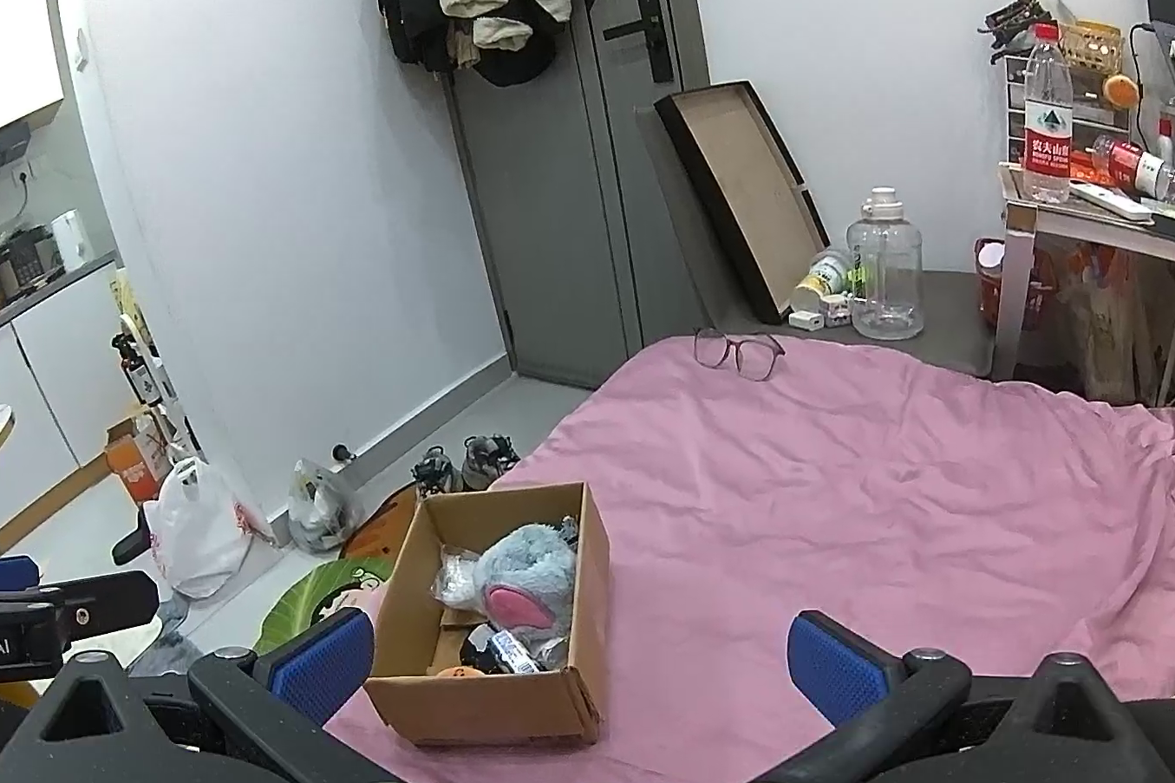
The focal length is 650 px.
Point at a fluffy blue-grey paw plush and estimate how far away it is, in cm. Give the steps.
Location: (527, 576)
Edge pixels: (510, 535), (553, 639)
Apparent size = √((553 − 510)² + (639 − 535)²) = 113 px
Physical size ≈ 8.9 cm
Distance = focal length × physical size ÷ apparent size = 650 × 8.9 ÷ 113 = 51.2 cm
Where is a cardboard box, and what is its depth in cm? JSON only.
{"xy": [421, 635], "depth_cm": 52.0}
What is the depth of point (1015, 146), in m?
0.761
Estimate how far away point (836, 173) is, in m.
1.133
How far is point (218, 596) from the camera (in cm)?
136.2
